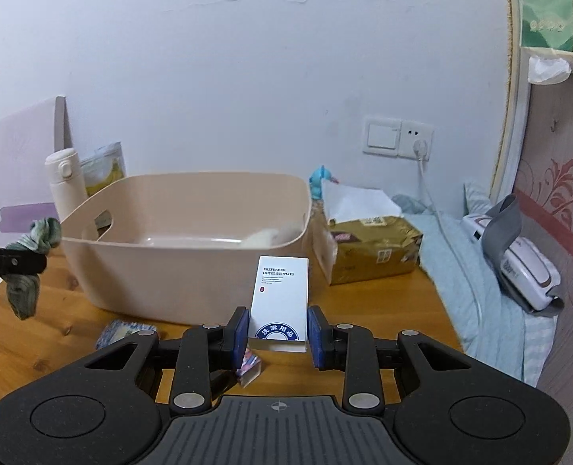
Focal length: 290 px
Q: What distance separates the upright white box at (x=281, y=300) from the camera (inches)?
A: roughly 5.4 inches
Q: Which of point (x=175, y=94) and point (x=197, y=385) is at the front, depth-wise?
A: point (x=197, y=385)
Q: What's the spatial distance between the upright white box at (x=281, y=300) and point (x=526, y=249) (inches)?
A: roughly 21.7 inches
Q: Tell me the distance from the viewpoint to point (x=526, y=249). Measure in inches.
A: roughly 17.1 inches
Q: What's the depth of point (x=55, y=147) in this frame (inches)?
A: roughly 23.4 inches
